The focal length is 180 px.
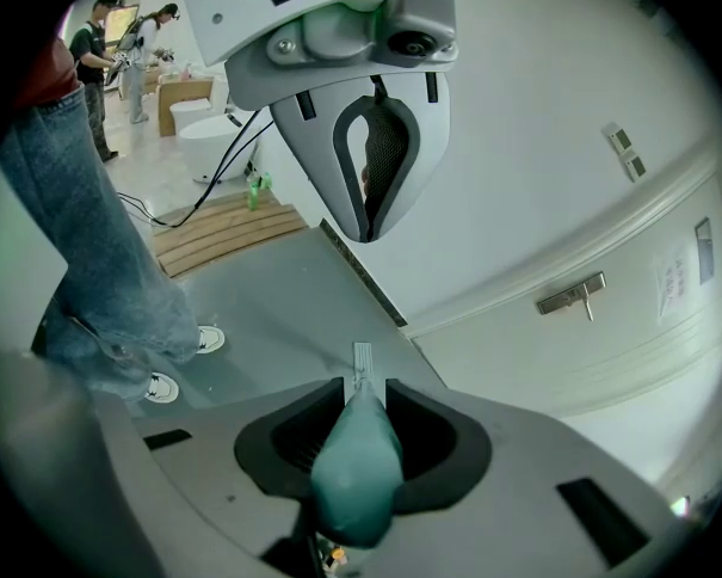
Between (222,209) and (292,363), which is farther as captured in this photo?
(222,209)

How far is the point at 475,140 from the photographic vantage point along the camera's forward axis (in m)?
0.587

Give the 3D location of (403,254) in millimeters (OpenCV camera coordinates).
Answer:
(266, -211, 1088)

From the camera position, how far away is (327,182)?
9.7 cm

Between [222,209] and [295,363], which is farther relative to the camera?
[222,209]

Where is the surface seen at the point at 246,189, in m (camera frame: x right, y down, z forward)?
(-1.097, -0.954, 1.431)

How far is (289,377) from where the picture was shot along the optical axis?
0.828 metres

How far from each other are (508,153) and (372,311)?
1.198 metres

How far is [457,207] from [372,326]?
35.28 inches

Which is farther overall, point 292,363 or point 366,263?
point 366,263

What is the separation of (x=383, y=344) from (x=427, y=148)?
48.42 inches

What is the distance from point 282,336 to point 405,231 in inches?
35.55

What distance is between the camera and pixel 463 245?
853 mm

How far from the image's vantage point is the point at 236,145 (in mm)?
1209

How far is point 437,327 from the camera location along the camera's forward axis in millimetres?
1190

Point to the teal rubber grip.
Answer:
(358, 461)

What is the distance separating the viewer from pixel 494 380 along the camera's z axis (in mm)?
1055

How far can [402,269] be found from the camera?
1139 millimetres
